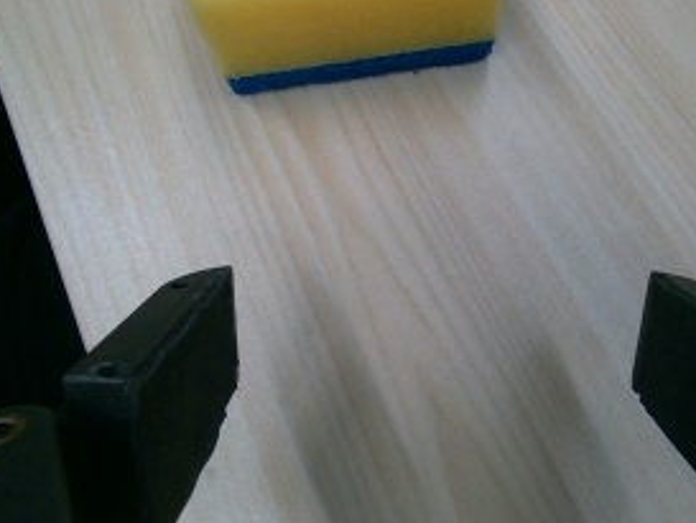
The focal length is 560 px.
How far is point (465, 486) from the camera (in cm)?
11.7
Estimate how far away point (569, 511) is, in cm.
11.5
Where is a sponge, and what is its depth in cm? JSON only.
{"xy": [312, 16], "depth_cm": 12.2}
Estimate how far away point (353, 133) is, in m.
0.14
